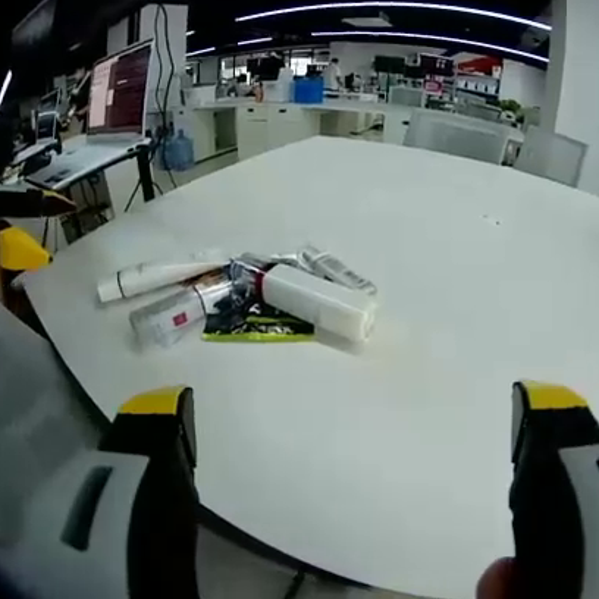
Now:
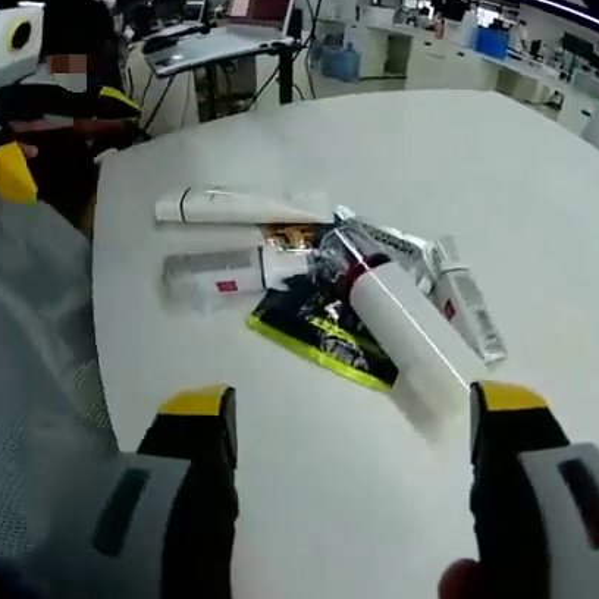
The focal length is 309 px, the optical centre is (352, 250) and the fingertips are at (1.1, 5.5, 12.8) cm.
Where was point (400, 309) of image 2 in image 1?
[297, 284]
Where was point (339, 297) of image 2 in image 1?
[255, 300]
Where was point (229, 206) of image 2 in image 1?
[154, 274]
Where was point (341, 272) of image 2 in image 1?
[250, 284]
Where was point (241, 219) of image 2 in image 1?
[164, 283]
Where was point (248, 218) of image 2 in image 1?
[169, 279]
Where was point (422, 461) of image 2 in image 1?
[351, 368]
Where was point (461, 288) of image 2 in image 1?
[329, 265]
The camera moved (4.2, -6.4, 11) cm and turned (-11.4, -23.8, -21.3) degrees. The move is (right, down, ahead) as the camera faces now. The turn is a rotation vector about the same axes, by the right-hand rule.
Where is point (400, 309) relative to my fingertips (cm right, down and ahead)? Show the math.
Match in image 1: (297, 284)
Lens distortion: small
With the camera's turn undone = (297, 284) rotated by (11.4, 23.8, 21.3) degrees = (428, 225)
Shift in y = 225 - 309 = -84 px
Pixels from centre = 225 - 250 = -25 px
Depth = (focal length * move down - pixels from centre * move ahead) / shift = (309 * (-6.4) - (-25) * 11) / (-84) = (-1977.6 - (-275)) / (-84) = -1702.6 / (-84) = 20.3 cm
Right of the camera: about 3.2 cm
Down from the camera: about 4.0 cm
From the fingertips = (right, down, depth) - fingertips = (3.2, 4.0, 20.3) - (1.1, 5.5, 12.8) = (2.1, -1.5, 7.5) cm
Between the fingers? no
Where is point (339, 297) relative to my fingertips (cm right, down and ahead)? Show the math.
Match in image 1: (255, 300)
Lens distortion: small
With the camera's turn undone = (255, 300) rotated by (11.4, 23.8, 21.3) degrees = (385, 224)
Shift in y = 224 - 297 = -73 px
Pixels from centre = 224 - 250 = -26 px
Depth = (focal length * move down - pixels from centre * move ahead) / shift = (309 * (-6.4) - (-26) * 11) / (-73) = (-1977.6 - (-286)) / (-73) = -1691.6 / (-73) = 23.2 cm
Right of the camera = (x - centre x) * depth / focal length = (339 - 352) * 23.2 / 309 = -1.0 cm
Down from the camera = (y - centre y) * depth / focal length = (297 - 250) * 23.2 / 309 = 3.5 cm
From the fingertips = (right, down, depth) - fingertips = (-1.0, 3.5, 23.2) - (1.1, 5.5, 12.8) = (-2.1, -2.0, 10.4) cm
Between the fingers? no
